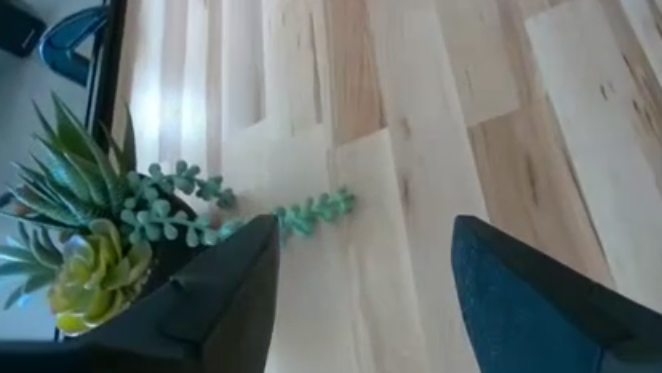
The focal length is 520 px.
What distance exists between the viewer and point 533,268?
82mm

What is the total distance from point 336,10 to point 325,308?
0.662 feet

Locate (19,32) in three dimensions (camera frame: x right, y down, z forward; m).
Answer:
(-1.954, -0.963, 3.152)

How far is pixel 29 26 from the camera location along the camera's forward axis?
3.169m

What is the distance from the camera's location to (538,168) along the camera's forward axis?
24.6 centimetres

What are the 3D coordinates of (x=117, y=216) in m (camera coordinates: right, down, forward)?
(-0.126, 0.018, 0.306)

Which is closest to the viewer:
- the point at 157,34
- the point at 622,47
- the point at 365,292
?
the point at 622,47

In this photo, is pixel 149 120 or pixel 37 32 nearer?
pixel 149 120

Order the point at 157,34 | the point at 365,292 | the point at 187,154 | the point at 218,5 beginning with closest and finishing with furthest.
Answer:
1. the point at 365,292
2. the point at 187,154
3. the point at 218,5
4. the point at 157,34

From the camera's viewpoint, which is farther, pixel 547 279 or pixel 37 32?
pixel 37 32

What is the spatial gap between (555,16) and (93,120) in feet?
1.307

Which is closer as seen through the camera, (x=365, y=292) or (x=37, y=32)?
(x=365, y=292)

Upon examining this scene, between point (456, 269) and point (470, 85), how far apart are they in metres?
0.196

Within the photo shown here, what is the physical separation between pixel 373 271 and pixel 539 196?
93 millimetres

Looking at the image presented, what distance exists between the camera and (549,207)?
0.781 ft

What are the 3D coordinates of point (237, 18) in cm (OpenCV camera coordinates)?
(-7.8, -14.0, 42.2)

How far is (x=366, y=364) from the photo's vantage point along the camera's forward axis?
0.267 meters

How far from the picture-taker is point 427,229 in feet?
0.885

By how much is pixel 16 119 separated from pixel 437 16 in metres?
3.262

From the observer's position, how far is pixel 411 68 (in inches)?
12.06

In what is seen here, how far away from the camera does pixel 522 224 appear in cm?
24.3

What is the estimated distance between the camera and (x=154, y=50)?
1.585 ft

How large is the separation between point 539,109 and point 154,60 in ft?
1.179
